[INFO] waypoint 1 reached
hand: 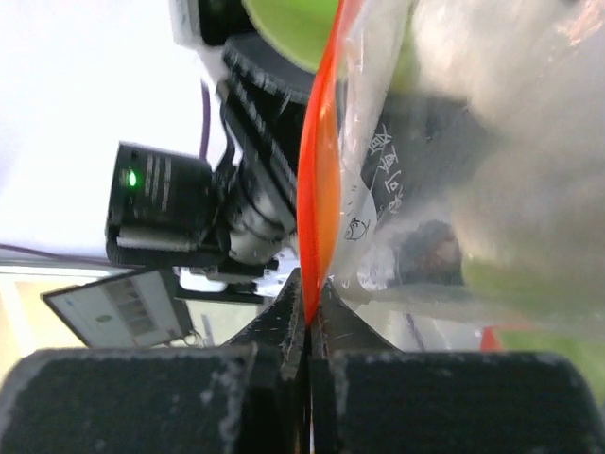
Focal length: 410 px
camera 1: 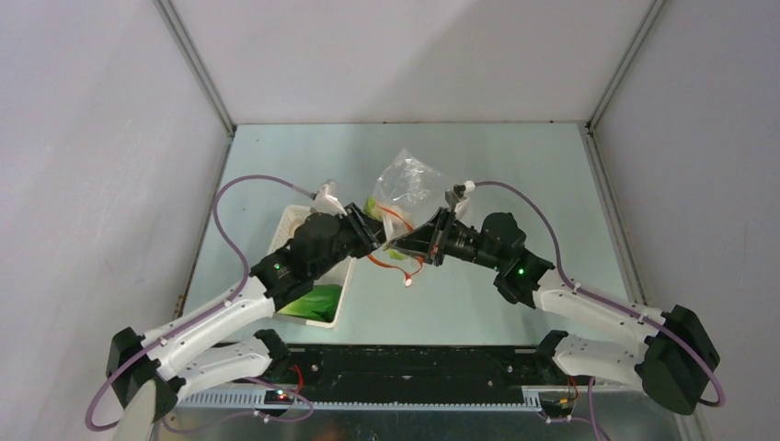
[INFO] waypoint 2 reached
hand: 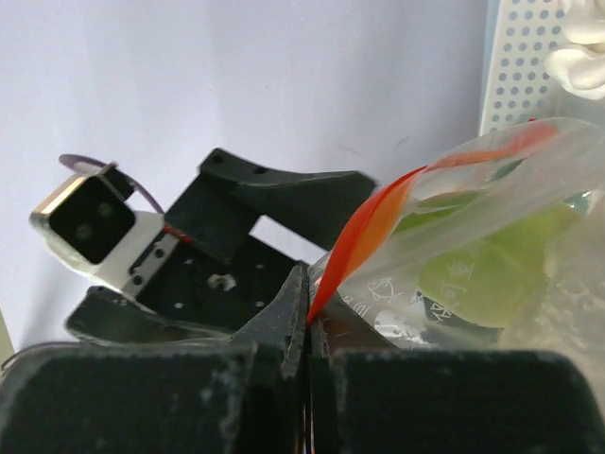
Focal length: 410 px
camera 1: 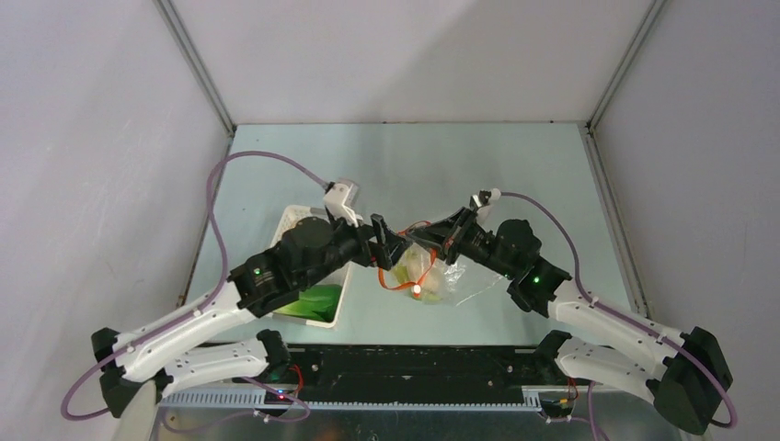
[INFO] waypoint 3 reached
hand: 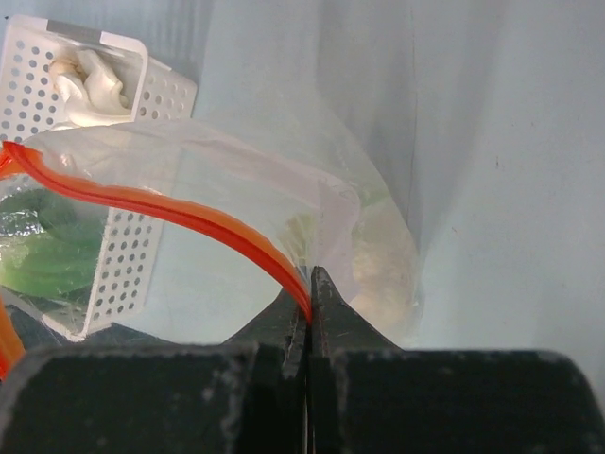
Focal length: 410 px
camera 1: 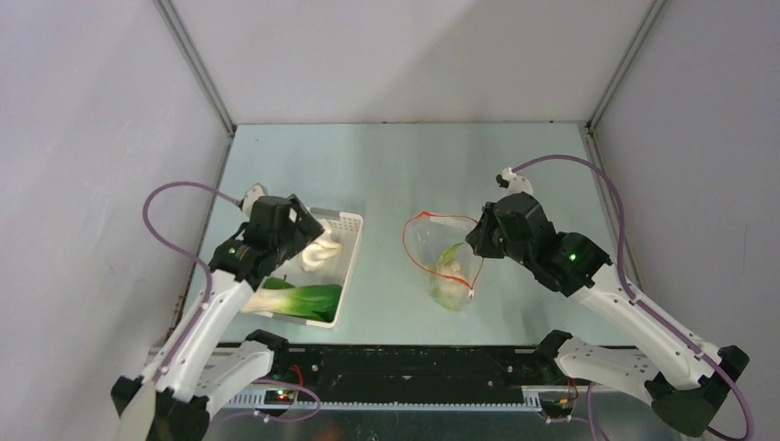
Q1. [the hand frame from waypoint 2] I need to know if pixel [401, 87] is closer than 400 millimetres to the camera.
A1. no

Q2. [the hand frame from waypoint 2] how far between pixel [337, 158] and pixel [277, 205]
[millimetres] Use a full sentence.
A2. From pixel [337, 158] to pixel [277, 205] it is 499 millimetres.

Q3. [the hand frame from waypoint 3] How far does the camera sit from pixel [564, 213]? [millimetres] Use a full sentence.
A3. Looking through the camera, pixel [564, 213] is about 300 millimetres away.

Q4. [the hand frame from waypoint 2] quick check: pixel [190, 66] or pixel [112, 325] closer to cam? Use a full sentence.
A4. Between pixel [190, 66] and pixel [112, 325], the one that comes first in depth is pixel [112, 325].

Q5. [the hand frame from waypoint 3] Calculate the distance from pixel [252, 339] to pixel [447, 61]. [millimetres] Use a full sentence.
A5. Pixel [252, 339] and pixel [447, 61] sit about 324 millimetres from each other.

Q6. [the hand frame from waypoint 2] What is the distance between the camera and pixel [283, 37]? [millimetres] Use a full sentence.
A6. The camera sees pixel [283, 37] at a depth of 664 millimetres.

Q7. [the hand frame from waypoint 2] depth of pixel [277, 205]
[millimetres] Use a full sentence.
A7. Pixel [277, 205] is at a depth of 242 millimetres.

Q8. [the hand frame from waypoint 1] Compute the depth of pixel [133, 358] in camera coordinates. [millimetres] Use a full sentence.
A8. Pixel [133, 358] sits 35 millimetres from the camera.

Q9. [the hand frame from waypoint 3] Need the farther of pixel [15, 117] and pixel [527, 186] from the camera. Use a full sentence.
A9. Comparing how far pixel [15, 117] and pixel [527, 186] are from the camera, the farther is pixel [15, 117].

